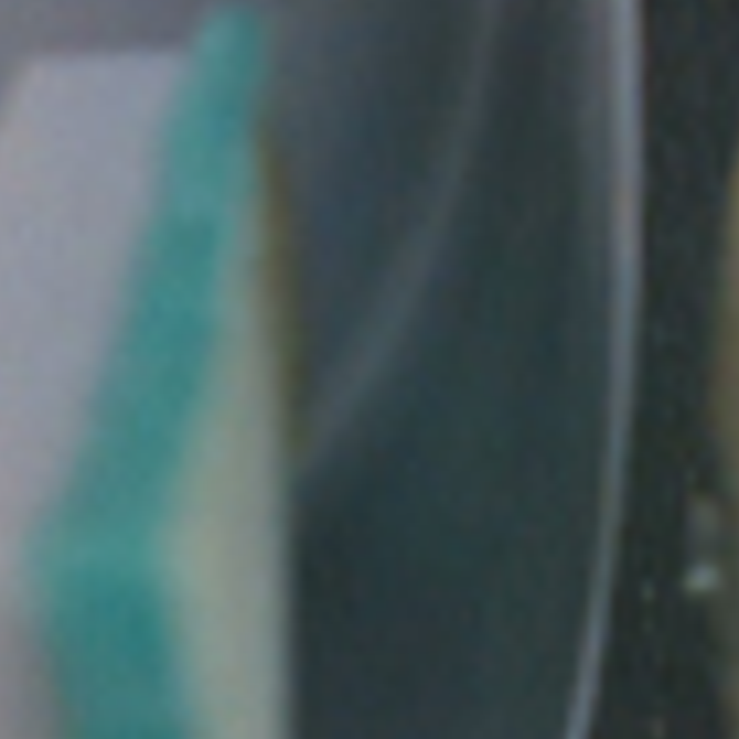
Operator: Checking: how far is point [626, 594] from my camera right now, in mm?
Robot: 109 mm
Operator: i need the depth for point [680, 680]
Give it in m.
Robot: 0.114 m
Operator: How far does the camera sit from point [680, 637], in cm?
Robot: 11.2 cm
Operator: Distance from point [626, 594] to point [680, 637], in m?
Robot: 0.006 m
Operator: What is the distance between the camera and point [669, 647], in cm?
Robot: 11.2 cm
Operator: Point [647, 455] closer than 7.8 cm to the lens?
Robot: no
